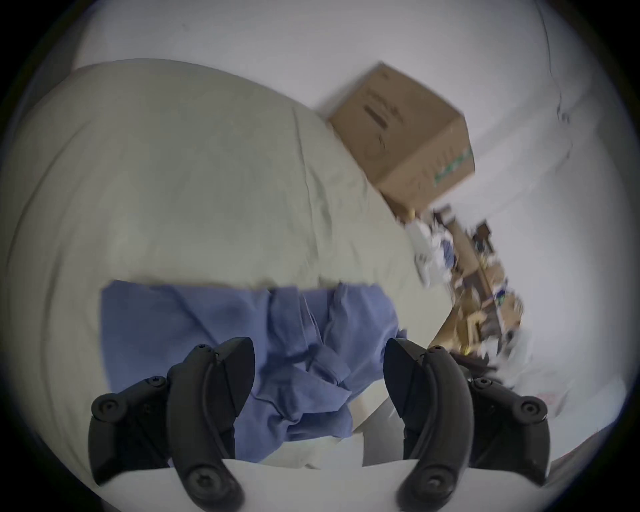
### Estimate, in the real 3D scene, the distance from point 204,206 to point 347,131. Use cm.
Around 90.0 centimeters

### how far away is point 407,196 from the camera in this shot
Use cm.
Around 86.4 centimeters

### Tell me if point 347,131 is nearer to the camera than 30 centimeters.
Nope

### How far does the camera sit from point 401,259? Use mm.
Around 552 millimeters

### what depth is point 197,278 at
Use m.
Around 0.168 meters

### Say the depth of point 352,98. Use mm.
Around 801 millimeters

